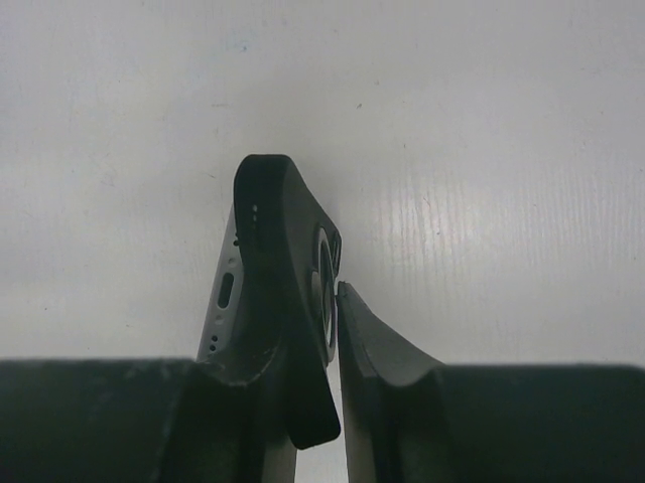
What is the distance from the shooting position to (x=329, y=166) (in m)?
0.23

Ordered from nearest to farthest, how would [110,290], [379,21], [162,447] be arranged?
[162,447]
[379,21]
[110,290]

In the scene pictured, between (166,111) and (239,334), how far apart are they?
0.19 m

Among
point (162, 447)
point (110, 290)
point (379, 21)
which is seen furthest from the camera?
point (110, 290)

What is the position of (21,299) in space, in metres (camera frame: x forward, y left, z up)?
(0.251, 0.195, -0.034)

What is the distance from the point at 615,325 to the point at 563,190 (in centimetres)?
8.6

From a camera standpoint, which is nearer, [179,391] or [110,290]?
[179,391]

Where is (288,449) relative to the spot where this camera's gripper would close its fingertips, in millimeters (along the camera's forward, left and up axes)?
(-67, 6, -25)

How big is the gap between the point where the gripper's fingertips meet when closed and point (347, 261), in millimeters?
88

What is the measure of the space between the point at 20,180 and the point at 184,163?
10.7cm

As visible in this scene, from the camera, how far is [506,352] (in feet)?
0.77

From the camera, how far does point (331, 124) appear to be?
23.1cm

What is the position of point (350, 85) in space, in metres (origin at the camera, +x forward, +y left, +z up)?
(0.228, -0.015, 0.094)

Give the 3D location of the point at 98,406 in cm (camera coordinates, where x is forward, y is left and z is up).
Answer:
(3.2, 1.9, -1.3)

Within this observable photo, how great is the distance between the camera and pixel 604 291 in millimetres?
228

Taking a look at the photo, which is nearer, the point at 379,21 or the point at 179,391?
the point at 179,391

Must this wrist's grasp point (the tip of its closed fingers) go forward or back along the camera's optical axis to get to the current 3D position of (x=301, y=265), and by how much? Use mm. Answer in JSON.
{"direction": "back", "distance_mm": 43}

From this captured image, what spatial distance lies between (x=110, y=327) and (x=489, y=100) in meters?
0.27

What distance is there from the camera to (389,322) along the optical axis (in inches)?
9.34

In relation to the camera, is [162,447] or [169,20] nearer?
[162,447]

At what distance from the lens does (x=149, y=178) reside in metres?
0.24

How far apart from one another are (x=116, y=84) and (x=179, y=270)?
0.12 m

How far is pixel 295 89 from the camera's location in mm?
231

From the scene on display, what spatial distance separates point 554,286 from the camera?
229 millimetres

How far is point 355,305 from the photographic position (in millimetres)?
118

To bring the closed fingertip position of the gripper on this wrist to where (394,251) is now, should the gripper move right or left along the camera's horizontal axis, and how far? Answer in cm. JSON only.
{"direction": "right", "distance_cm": 4.3}

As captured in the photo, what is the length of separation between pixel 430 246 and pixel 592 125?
0.11 metres
